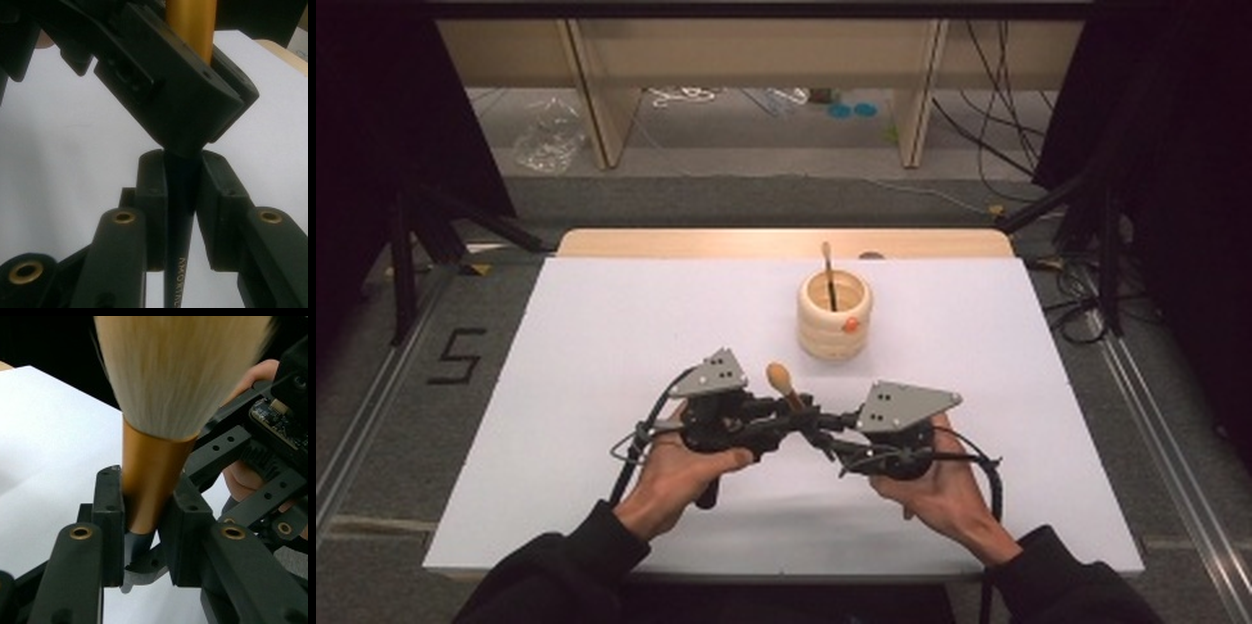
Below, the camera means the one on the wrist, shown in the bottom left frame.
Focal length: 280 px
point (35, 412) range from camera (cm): 40.4
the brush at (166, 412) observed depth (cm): 5.4
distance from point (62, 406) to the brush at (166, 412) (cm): 43.3
